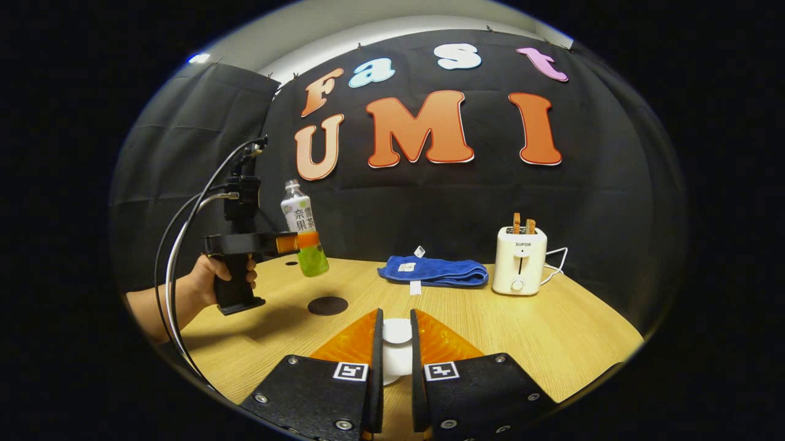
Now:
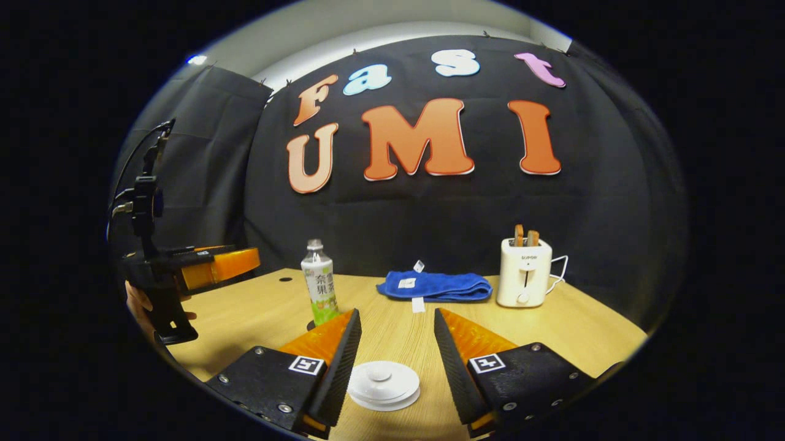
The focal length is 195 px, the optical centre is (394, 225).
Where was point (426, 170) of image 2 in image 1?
[427, 158]
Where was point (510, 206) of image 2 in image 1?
[510, 195]
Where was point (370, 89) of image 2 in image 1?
[374, 81]
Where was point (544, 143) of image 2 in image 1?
[545, 134]
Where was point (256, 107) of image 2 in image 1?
[264, 100]
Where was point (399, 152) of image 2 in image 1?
[402, 141]
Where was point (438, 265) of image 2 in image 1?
[439, 251]
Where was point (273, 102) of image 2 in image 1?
[280, 95]
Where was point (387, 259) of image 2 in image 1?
[390, 244]
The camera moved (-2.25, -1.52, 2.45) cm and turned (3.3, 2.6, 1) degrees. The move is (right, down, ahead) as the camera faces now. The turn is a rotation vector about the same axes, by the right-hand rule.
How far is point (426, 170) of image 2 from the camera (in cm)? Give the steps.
Match in image 1: (427, 158)
Lens distortion: too large to triangulate
Depth by eye ~ 57.8 cm
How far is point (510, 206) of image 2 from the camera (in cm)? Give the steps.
Match in image 1: (510, 195)
Lens distortion: too large to triangulate
Depth by eye ~ 50.6 cm
